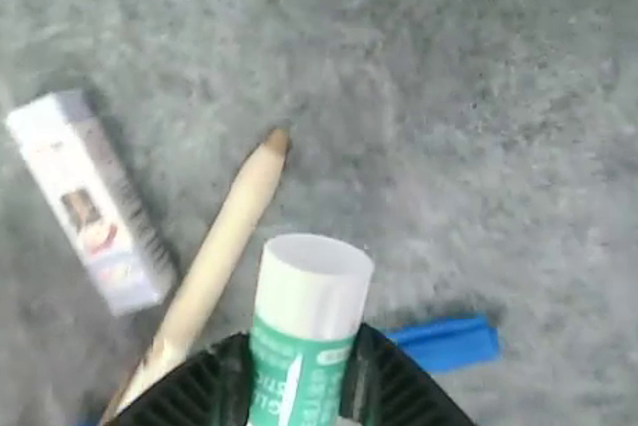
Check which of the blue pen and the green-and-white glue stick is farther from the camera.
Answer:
The blue pen
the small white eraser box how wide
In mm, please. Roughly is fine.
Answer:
About 21 mm
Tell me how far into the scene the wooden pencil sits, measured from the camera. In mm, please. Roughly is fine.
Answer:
About 181 mm
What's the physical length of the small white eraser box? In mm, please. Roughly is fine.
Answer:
About 61 mm
